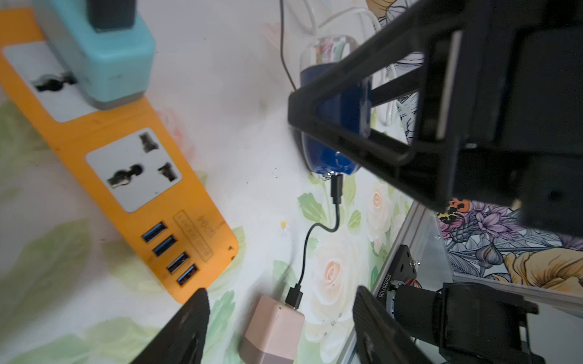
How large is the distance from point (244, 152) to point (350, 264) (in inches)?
7.93

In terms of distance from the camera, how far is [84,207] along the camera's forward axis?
122 mm

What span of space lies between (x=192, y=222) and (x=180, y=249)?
1.6cm

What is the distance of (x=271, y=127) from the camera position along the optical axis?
0.736 ft

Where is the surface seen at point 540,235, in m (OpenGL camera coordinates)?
(0.508, -0.102, -0.463)

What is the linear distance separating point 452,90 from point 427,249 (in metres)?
0.527

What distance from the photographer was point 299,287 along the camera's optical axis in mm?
209

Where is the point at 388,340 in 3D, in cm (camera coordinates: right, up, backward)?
(3.0, -4.6, -6.9)

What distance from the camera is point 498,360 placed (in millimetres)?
227

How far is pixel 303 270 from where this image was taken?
0.757ft

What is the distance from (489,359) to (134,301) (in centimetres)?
33.2

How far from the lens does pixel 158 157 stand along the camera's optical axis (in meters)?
0.124

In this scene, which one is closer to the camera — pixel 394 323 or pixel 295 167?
pixel 394 323

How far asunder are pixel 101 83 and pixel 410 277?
0.462 meters

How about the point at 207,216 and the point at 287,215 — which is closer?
the point at 207,216

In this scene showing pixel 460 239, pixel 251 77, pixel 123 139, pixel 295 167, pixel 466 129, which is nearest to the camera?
pixel 466 129

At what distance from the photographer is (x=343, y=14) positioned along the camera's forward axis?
0.351 metres

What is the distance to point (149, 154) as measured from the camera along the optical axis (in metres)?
0.121

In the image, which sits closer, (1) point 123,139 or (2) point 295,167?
(1) point 123,139

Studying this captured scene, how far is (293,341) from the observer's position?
183 millimetres

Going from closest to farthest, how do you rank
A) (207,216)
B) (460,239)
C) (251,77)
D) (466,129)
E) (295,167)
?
(466,129) → (207,216) → (251,77) → (295,167) → (460,239)

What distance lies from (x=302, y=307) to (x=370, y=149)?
196mm

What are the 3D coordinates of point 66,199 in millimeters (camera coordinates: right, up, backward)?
(-127, -9, -117)
